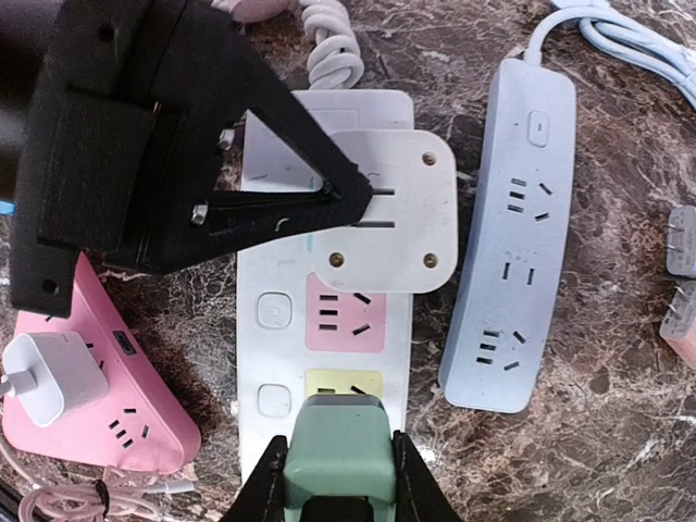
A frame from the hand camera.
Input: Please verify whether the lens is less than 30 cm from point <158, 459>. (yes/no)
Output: yes
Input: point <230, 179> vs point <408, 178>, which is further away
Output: Point <230, 179> lies farther out.
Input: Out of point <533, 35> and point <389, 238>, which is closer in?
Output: That would be point <389, 238>.
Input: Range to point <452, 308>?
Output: I'd estimate 18.3 cm.
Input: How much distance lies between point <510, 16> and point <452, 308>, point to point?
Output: Roughly 18.5 cm.
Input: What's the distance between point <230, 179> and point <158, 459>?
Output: Around 15.6 cm.
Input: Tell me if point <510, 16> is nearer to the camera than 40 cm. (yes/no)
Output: yes
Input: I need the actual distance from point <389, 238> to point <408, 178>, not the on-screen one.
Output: I get 2.4 cm.
